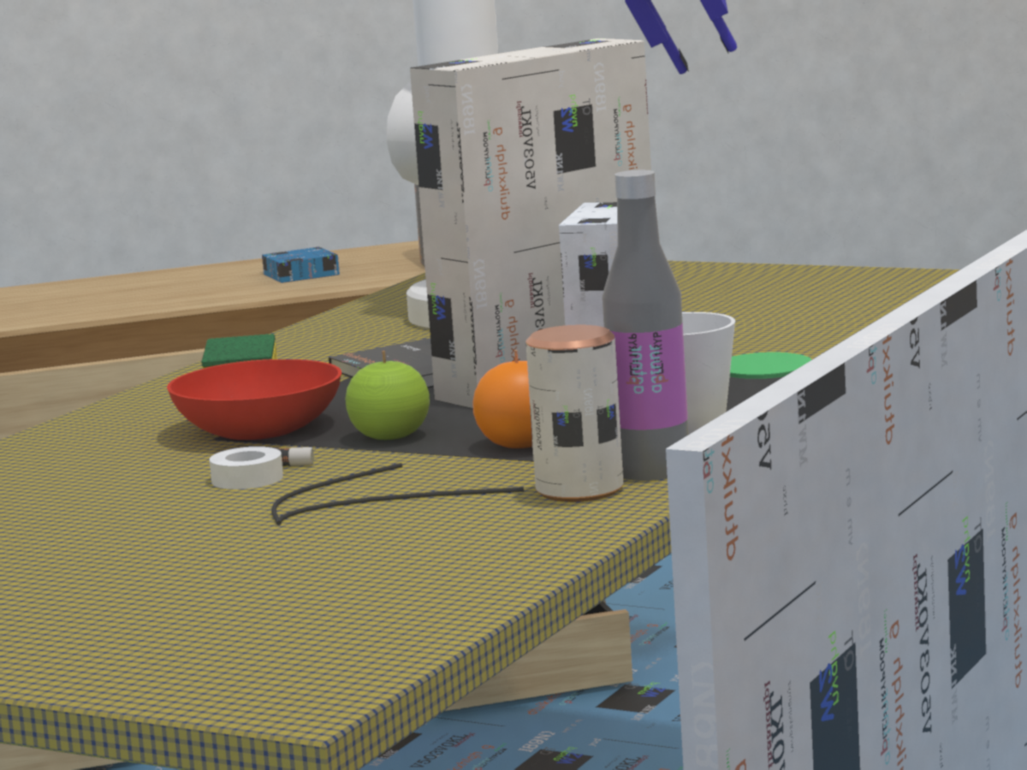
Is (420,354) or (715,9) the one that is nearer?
(420,354)

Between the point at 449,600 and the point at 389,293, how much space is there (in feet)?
3.52

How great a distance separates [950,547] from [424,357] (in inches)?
32.34

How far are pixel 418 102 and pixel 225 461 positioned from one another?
0.37 m

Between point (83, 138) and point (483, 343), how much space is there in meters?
2.91

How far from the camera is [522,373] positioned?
2.06 metres

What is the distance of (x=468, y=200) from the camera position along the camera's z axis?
2178mm

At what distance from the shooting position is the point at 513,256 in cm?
221.8

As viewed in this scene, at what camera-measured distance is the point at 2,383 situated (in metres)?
3.01

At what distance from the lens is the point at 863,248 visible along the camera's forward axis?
5.45m

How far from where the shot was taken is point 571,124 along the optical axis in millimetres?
2241

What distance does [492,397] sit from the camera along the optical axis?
2051mm

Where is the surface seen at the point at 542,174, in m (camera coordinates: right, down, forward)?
(0.025, -0.181, 2.227)

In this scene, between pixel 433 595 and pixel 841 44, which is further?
pixel 841 44

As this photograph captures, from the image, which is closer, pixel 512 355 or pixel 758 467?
pixel 758 467

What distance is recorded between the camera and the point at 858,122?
5.39 metres

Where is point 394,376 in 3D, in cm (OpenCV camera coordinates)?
(-9.7, -0.7, 211.0)
